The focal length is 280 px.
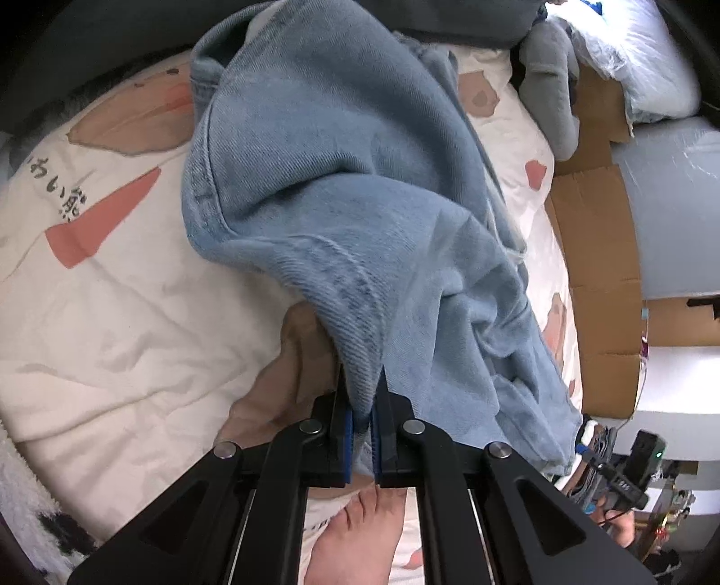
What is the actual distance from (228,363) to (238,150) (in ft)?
0.429

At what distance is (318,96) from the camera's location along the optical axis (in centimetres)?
12.3

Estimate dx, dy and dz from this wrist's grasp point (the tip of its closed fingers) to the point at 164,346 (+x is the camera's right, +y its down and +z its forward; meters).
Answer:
(-0.125, -0.007, 0.012)

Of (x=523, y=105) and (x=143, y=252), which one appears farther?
(x=523, y=105)

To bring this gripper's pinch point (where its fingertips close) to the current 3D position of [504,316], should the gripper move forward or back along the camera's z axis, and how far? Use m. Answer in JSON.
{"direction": "forward", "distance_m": 0.099}

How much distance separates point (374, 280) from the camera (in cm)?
9.6

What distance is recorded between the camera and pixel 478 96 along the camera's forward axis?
0.281 meters

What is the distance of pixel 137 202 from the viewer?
0.132 m

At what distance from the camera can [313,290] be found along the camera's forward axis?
8.7cm

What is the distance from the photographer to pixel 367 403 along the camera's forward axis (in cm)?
9.4

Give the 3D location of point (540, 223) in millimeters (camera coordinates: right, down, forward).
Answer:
(319, -140, 403)

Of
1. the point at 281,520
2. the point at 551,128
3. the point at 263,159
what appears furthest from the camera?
the point at 551,128

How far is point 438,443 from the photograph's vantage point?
2.71 inches

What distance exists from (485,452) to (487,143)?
377 millimetres

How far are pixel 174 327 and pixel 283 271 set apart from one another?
0.369ft

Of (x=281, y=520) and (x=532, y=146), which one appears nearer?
(x=281, y=520)

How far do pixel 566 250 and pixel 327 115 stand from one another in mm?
750

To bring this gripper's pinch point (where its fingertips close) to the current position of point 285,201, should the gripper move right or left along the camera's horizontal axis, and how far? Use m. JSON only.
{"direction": "left", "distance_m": 0.038}

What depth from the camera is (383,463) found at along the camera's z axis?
0.066 meters

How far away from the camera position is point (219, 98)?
0.102 metres

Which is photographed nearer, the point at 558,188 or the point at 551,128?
the point at 551,128

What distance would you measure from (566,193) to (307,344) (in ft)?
2.471

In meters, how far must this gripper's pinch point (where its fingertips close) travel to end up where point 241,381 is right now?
0.093

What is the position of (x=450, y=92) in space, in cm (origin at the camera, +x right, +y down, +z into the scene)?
(7.3, -17.2, 16.9)

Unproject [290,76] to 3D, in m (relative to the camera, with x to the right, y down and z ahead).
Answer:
(-0.039, -0.125, 0.111)

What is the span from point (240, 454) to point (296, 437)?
1.8 cm

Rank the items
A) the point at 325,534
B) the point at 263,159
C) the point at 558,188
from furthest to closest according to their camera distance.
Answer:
the point at 558,188 → the point at 325,534 → the point at 263,159
